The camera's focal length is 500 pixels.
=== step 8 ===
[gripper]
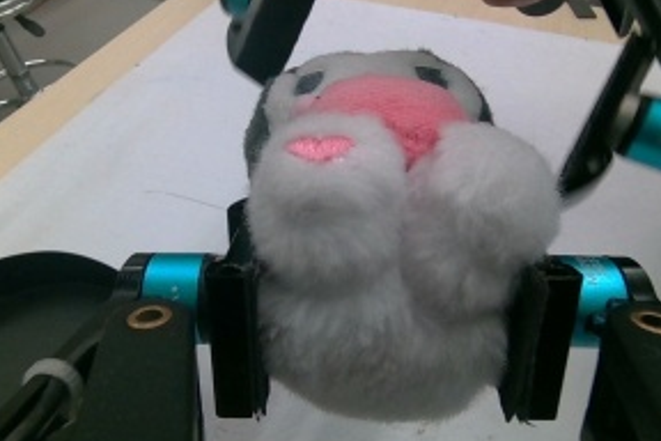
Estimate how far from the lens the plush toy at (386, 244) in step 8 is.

67 millimeters

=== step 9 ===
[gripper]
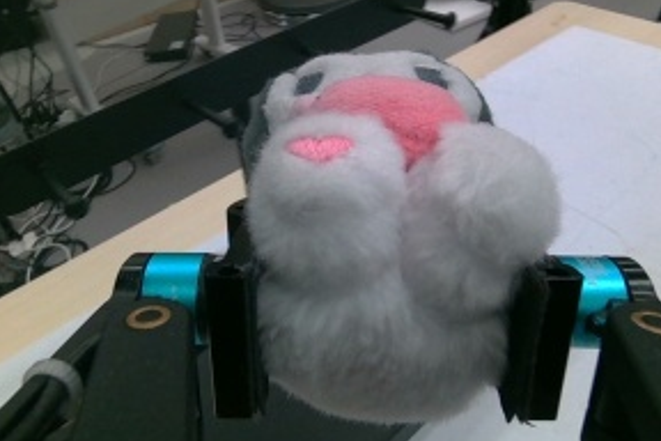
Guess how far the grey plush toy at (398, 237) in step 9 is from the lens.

69 millimeters

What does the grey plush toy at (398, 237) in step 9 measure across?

44 millimeters

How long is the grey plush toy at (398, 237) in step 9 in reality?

67 millimeters

